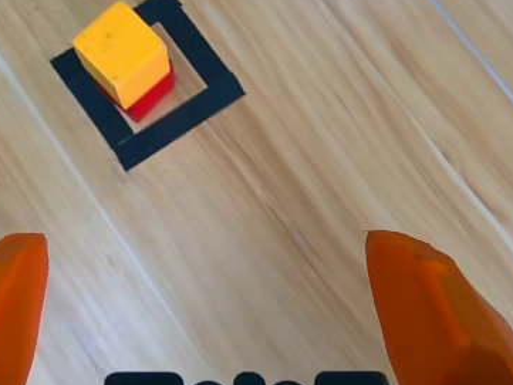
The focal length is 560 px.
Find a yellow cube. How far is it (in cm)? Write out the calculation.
Pixel: (121, 51)
Endpoints: (94, 21), (153, 86)
Apparent size = √((153 − 94)² + (86 − 21)²) = 88 px
Real size ≈ 5.2 cm
Depth = focal length × real size / apparent size = 560 × 5.2 / 88 = 33.1 cm
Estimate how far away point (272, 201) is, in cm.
38.6
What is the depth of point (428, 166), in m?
0.39
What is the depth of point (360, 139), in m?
0.39
